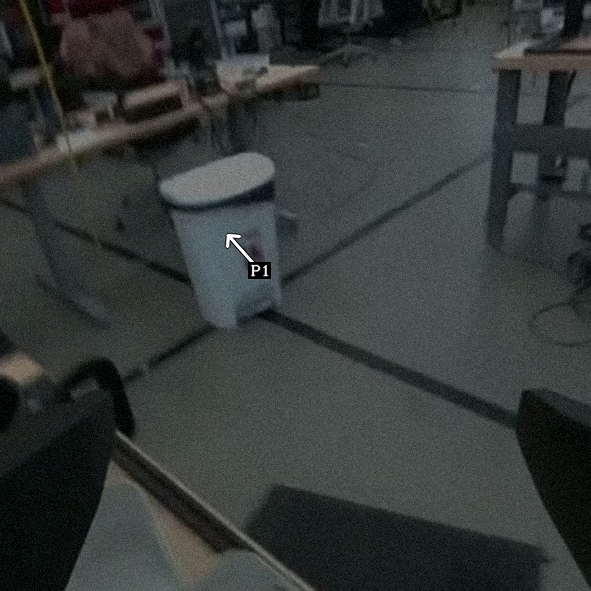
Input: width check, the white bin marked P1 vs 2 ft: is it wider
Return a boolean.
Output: false
